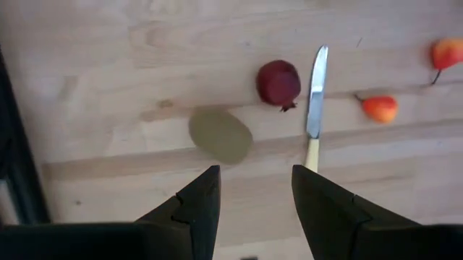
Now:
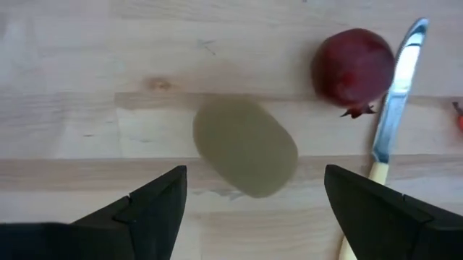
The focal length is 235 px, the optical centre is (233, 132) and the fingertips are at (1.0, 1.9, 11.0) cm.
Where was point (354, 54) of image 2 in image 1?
[274, 76]
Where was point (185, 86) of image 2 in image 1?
[182, 104]
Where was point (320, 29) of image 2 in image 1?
[259, 60]
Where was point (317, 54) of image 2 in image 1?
[258, 75]
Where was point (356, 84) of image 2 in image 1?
[277, 92]
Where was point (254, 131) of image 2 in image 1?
[225, 126]
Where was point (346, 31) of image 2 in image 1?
[272, 62]
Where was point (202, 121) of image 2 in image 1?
[194, 124]
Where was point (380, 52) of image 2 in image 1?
[288, 73]
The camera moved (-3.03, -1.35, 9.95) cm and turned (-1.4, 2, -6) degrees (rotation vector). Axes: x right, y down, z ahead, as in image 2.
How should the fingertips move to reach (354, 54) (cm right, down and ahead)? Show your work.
In image 1: (274, 76)
Lens distortion: small
Without the rotation = (274, 76) rotated by (1.4, -2, 6) degrees = (272, 74)
Disparity in x = 272 − 354 = -82 px
Pixels from centre = 272 − 233 = 39 px
Depth = (focal length × move right − pixels from centre × move ahead) ÷ disparity = (235 × (-3.03) − 39 × 9.95) ÷ (-82) = (-712.05 − 388.05) ÷ (-82) = -1100.1 ÷ (-82) = 13.4 cm
Right of the camera = (x − centre x) × depth ÷ focal length = (354 − 233) × 13.4 ÷ 235 = 6.9 cm
Down from the camera = (y − centre y) × depth ÷ focal length = (54 − 132) × 13.4 ÷ 235 = -4.4 cm
From the fingertips = (right, down, depth) − fingertips = (6.9, -4.4, 13.4) − (1.0, 1.9, 11.0) = (5.9, -6.3, 2.4) cm
Between the fingers? no
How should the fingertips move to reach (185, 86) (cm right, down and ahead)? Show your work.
In image 1: (182, 104)
Lens distortion: small
Without the rotation = (182, 104) rotated by (1.4, -2, 6) degrees = (177, 92)
Disparity in x = 177 − 185 = -8 px, too small to triangulate
Depth ≈ 16.1 cm
Right of the camera = (x − centre x) × depth ÷ focal length = (185 − 233) × 16.1 ÷ 235 = -3.3 cm
Down from the camera = (y − centre y) × depth ÷ focal length = (86 − 132) × 16.1 ÷ 235 = -3.2 cm
From the fingertips = (right, down, depth) − fingertips = (-3.3, -3.2, 16.1) − (1.0, 1.9, 11.0) = (-4.3, -5.1, 5.1) cm
Between the fingers? no
